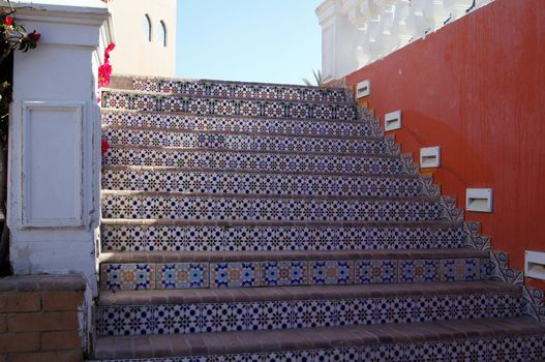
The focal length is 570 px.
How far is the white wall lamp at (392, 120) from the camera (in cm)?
557.8
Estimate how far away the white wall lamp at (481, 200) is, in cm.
440.6
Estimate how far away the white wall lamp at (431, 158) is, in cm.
501.2
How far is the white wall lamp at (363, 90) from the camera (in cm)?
615.2
